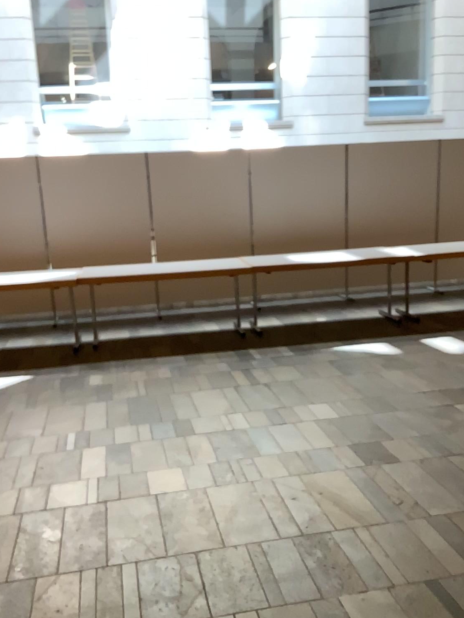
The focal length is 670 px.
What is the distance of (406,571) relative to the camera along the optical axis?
2614mm

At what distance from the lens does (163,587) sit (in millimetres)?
2586

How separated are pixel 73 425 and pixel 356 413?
1.89 meters

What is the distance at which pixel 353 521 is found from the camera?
3.01 meters

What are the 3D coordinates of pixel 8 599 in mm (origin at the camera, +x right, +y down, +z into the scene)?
(-871, 1132, 2571)

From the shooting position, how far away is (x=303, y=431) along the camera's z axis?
414cm

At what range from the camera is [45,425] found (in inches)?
176

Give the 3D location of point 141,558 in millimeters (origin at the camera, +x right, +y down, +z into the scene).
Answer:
(-381, 1060, 2792)

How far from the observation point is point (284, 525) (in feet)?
9.92

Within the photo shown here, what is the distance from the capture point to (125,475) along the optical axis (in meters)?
3.64

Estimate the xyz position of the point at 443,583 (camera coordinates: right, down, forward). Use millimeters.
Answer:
(811, 1059, 2522)

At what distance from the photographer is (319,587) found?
254 centimetres

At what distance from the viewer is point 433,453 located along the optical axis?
12.2 ft

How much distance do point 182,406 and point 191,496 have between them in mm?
1405
